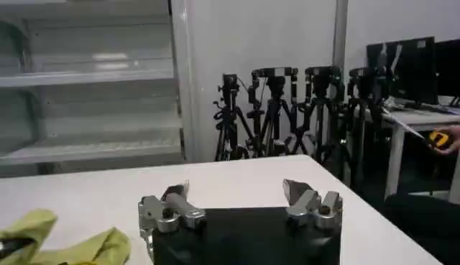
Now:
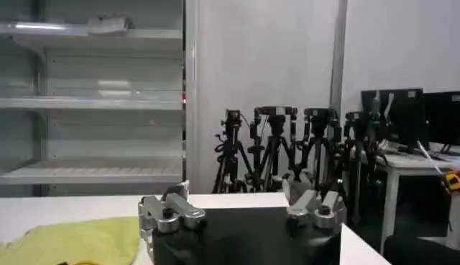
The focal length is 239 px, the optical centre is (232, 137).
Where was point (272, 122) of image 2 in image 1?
[271, 85]
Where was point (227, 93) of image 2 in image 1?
[223, 57]
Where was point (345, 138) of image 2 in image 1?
[348, 97]
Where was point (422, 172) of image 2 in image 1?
[430, 127]
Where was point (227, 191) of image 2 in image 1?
[228, 158]
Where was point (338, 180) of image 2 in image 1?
[341, 140]
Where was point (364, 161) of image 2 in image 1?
[369, 120]
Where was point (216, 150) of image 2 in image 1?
[215, 117]
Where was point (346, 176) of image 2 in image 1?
[350, 136]
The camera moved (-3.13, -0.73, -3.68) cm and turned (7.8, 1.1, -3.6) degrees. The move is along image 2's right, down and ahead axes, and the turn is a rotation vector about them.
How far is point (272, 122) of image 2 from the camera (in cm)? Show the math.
Same point in image 1: (271, 85)
Lens distortion: small
Without the rotation = (271, 85) rotated by (-7.8, -1.1, 3.6) degrees = (268, 121)
Disparity in x = 268 − 272 = -4 px, too small to triangulate
Depth ≈ 139.5 cm
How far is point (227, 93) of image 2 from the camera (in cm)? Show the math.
Same point in image 1: (223, 57)
Lens distortion: small
Without the rotation = (223, 57) rotated by (-7.8, -1.1, 3.6) degrees = (223, 91)
Disparity in x = 223 − 227 = -4 px, too small to triangulate
Depth ≈ 175.9 cm
